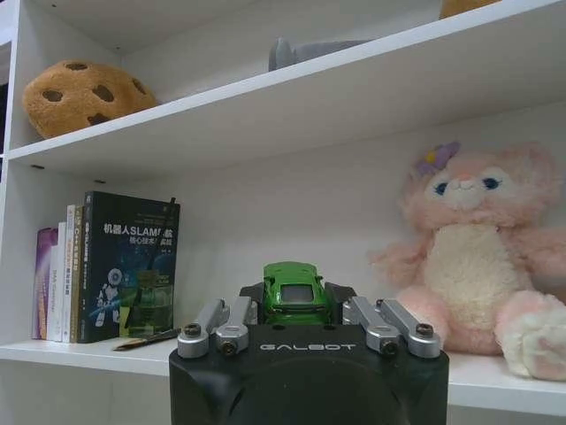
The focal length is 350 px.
[request] camera to the surface at (342, 265) distance pls
In millimeters, please.
[reply] The surface at (342, 265) lies at roughly 588 mm from the camera.
[request] How far away does the surface at (79, 166) sit from the point where this was shot (millimeters)?
[reply] Measured from the camera, the surface at (79, 166) is 681 mm away.
[request] Give me the range from the camera to the surface at (207, 89). In millimeters, please.
[reply] The surface at (207, 89) is at a depth of 765 mm.
[request] Straight-line distance, the surface at (527, 168) to the surface at (290, 15) (millimeters)?
[reply] Measured point to point, the surface at (527, 168) and the surface at (290, 15) are 520 mm apart.
[request] How far is the surface at (527, 168) from where the picture was taken (millimeters)?
[reply] The depth of the surface at (527, 168) is 427 mm.
[request] How much distance separates the camera from the surface at (431, 109) (millimeters)?
[reply] Seen from the camera, the surface at (431, 109) lies at a depth of 494 mm.
[request] Depth of the surface at (290, 15) from the viewer (millimeters)?
[reply] From the lens, the surface at (290, 15) is about 694 mm away.
[request] Say the depth of the surface at (289, 28). In millimeters, please.
[reply] The estimated depth of the surface at (289, 28) from the camera is 692 mm.
